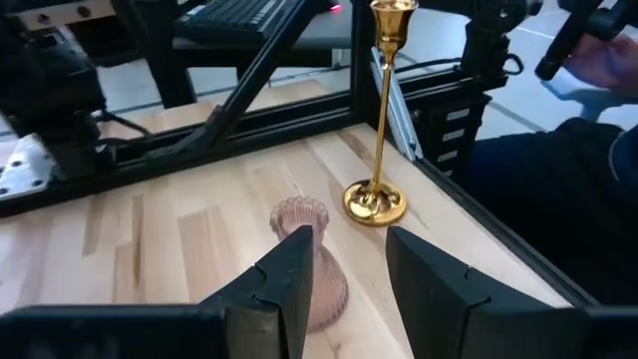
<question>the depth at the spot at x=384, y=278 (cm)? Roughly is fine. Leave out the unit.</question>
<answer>28</answer>
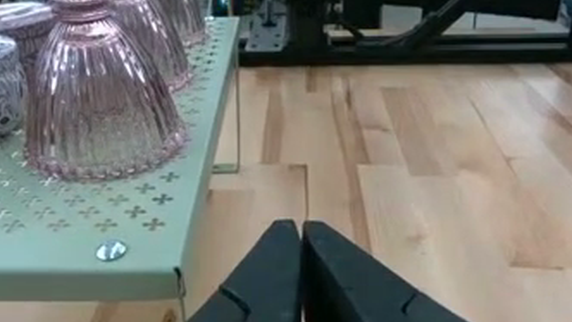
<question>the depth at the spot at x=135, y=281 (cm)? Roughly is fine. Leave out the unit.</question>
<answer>16</answer>
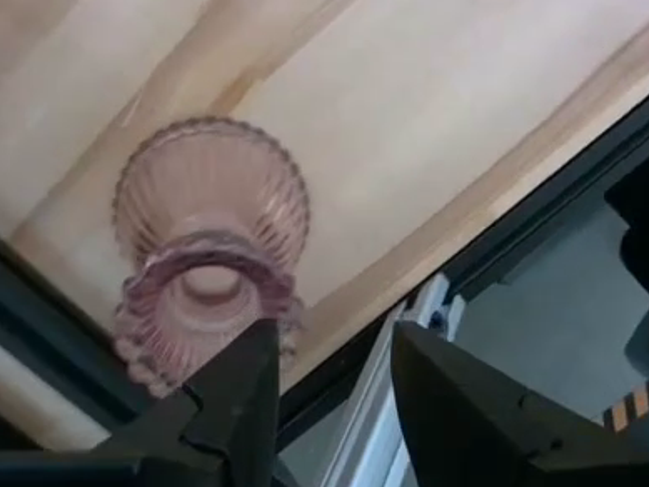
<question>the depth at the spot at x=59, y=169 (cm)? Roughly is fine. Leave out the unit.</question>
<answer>19</answer>
